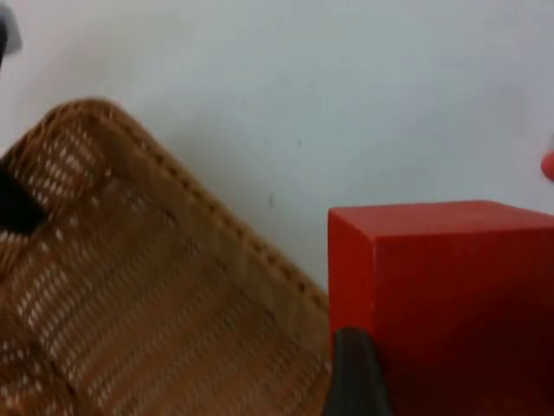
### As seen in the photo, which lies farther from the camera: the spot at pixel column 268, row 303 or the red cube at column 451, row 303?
Probably the spot at pixel column 268, row 303.

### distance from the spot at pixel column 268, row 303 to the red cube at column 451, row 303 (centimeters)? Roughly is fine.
Straight line: 31 cm.

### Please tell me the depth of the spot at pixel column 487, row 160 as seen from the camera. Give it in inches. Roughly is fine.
The camera is 18 in from the spot at pixel column 487, row 160.

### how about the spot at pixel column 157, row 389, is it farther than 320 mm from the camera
yes

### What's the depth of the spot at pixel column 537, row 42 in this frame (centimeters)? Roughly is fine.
Estimated at 48 cm.

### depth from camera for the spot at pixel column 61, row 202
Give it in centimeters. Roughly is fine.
About 43 cm from the camera.

